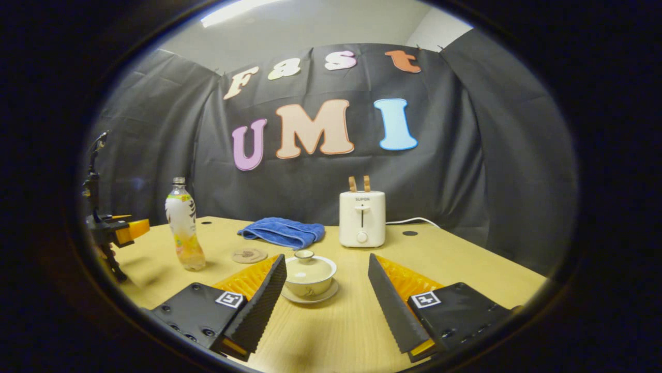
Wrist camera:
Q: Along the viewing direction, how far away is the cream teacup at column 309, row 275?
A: 198 millimeters
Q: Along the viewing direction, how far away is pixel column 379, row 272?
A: 111 millimeters
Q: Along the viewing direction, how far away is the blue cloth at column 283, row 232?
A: 488 millimeters
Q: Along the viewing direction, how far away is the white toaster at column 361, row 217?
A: 445 millimeters
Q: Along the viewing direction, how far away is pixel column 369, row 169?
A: 747 millimeters
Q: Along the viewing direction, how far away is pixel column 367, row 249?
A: 440 millimeters
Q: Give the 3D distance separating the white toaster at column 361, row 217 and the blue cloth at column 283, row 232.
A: 246 millimeters
